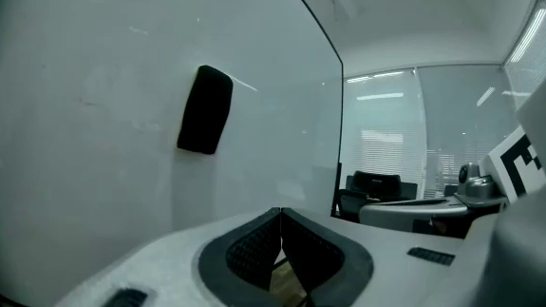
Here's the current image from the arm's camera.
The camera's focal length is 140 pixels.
The true width of the eraser seen at 205,109 is 5.8 centimeters.
The depth of the eraser seen at 205,109 is 17.3 centimeters.
